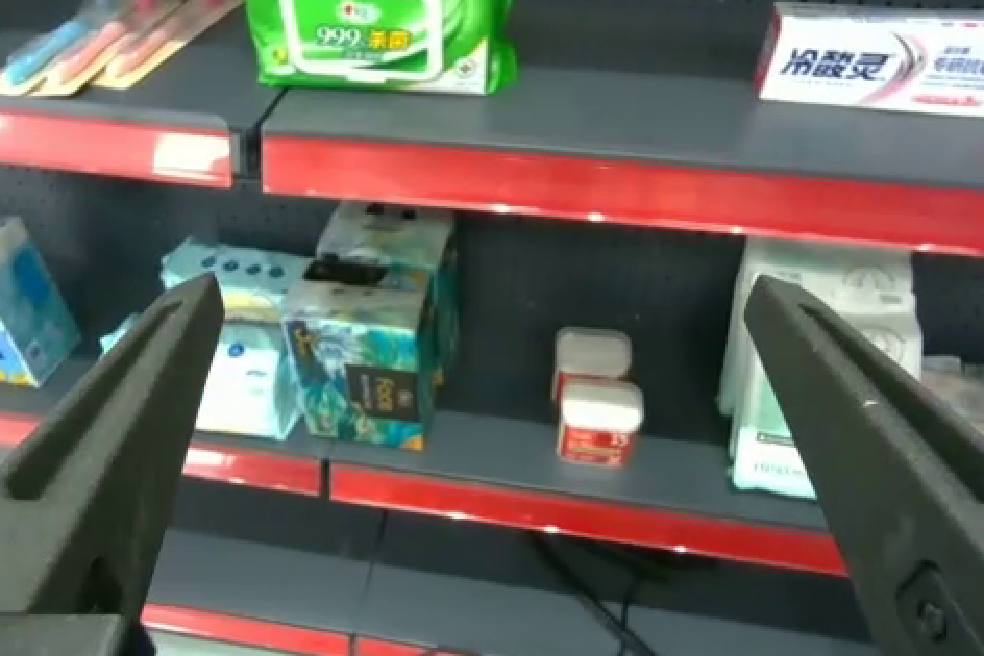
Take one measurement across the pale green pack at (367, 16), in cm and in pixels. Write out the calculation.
Real span: about 18.9 cm
Edge pixels: (249, 16), (505, 16)
Apparent span = 505 - 249 = 256 px
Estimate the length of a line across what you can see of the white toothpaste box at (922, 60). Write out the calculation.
Real span: about 6.5 cm
Edge pixels: (919, 110), (926, 11)
Apparent span = sqrt((926 - 919)^2 + (110 - 11)^2) = 99 px
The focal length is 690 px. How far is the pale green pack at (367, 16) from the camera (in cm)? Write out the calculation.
Depth = focal length * real span / apparent span = 690 * 18.9 / 256 = 50.9 cm
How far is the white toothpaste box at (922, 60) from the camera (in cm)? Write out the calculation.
Depth = focal length * real span / apparent span = 690 * 6.5 / 99 = 45.3 cm
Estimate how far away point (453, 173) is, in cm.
46.4
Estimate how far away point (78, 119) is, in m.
0.51
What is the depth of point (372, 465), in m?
0.77
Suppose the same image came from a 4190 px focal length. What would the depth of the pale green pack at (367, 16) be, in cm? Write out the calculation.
Depth = focal length * real span / apparent span = 4190 * 18.9 / 256 = 309.3 cm
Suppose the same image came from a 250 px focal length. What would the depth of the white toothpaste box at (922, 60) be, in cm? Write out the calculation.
Depth = focal length * real span / apparent span = 250 * 6.5 / 99 = 16.4 cm
